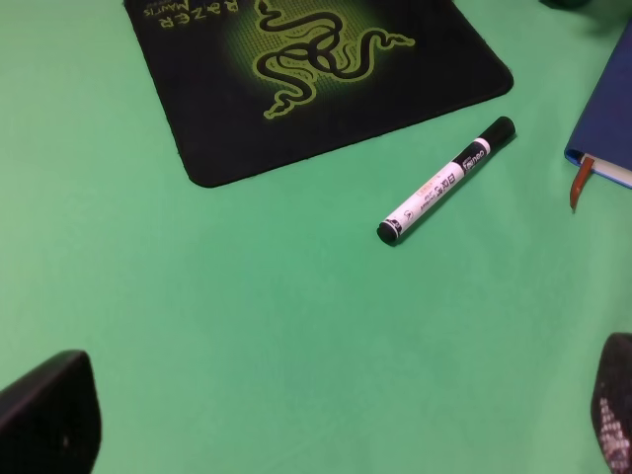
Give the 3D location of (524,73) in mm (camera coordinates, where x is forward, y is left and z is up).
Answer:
(509, -176, 135)

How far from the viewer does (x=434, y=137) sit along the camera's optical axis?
0.47 meters

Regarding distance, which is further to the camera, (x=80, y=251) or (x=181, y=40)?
(x=181, y=40)

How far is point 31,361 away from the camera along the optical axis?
0.37 metres

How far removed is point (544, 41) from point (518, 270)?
23.7 centimetres

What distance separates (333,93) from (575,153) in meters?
0.19

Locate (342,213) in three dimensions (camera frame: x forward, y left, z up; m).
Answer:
(0.430, -0.020, 0.014)

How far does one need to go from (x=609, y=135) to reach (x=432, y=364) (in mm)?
228

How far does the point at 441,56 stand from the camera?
0.52 meters

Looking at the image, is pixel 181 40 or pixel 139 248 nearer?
pixel 139 248

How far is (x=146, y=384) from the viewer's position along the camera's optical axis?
1.186 ft

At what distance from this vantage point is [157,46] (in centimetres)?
52.0

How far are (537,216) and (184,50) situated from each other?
1.045ft

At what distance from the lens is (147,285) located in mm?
397

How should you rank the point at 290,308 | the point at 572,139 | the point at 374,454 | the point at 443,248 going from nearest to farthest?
the point at 374,454
the point at 290,308
the point at 443,248
the point at 572,139

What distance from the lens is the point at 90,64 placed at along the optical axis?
50.9 centimetres

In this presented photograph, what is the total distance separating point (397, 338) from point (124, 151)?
0.814 ft

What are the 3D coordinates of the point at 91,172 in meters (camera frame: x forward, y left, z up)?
(0.448, 0.166, 0.046)

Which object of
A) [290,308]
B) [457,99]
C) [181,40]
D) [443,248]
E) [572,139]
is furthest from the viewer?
[181,40]

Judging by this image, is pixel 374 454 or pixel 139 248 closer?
pixel 374 454

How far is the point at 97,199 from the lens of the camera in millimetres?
435

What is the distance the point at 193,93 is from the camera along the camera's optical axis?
491 mm
